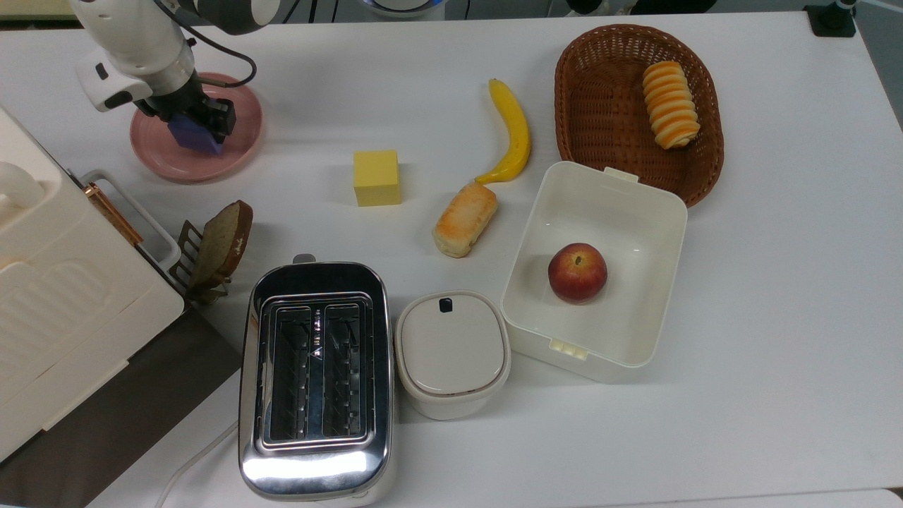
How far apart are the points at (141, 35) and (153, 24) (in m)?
0.02
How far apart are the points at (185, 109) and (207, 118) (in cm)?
6.3
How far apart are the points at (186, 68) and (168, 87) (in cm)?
3.1
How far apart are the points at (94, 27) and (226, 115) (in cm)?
22.5
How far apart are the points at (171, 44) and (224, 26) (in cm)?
7.1
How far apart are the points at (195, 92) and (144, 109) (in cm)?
12.0
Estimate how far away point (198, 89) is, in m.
0.81
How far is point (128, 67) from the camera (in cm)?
69.6
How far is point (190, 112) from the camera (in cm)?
84.2
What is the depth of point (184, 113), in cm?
83.6
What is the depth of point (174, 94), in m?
0.77
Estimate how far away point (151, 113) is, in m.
0.88
